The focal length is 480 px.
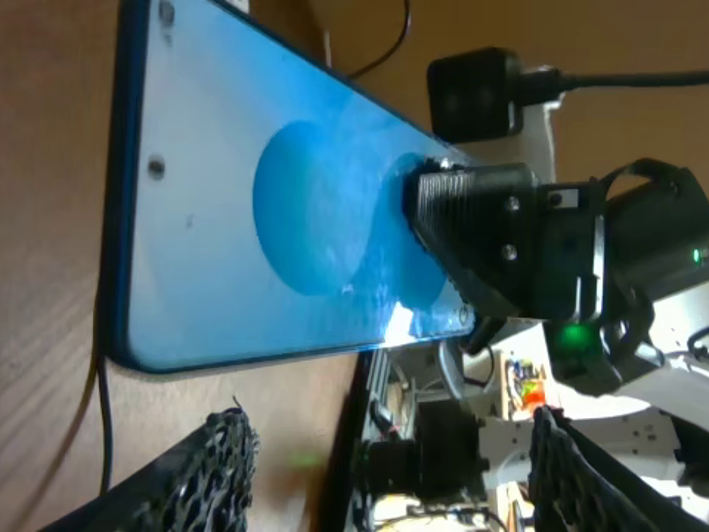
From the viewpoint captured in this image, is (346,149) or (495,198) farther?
(495,198)

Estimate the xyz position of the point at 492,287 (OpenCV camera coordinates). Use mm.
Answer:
(57, 9, 193)

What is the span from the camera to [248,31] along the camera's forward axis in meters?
0.105

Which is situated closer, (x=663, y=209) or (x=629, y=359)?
(x=663, y=209)

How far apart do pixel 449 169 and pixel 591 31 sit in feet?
2.209

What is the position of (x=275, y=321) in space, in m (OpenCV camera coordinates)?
(-0.018, 0.013, 0.113)

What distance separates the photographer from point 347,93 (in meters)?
0.135

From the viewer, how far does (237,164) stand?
0.336 feet

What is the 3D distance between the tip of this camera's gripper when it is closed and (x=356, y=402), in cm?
56.6

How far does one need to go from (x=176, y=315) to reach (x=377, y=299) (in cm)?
7.3

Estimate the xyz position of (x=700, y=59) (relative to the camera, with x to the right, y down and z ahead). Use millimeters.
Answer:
(519, -310, 666)

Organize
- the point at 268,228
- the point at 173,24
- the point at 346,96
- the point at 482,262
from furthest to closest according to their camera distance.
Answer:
1. the point at 482,262
2. the point at 346,96
3. the point at 268,228
4. the point at 173,24

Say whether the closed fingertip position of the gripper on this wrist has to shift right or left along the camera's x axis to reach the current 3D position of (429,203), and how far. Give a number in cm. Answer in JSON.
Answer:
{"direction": "right", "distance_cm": 1.9}

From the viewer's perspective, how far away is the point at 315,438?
0.525 meters

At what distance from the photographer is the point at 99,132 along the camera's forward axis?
345 millimetres

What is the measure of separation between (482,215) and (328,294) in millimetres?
90

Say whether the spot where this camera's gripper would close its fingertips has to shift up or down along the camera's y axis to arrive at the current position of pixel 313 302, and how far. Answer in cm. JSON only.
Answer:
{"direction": "up", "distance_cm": 2.5}

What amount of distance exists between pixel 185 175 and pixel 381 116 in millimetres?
77

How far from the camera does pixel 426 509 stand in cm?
54.4

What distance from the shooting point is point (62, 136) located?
318 mm

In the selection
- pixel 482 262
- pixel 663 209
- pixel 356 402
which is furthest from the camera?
pixel 356 402

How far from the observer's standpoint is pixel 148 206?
0.286 feet

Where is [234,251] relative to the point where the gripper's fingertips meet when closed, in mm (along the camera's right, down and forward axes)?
(-33, -37, 8)

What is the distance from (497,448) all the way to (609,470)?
1.545 ft

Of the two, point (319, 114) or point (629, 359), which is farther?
point (629, 359)

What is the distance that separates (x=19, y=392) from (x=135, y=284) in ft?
0.755

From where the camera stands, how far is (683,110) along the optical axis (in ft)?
2.343
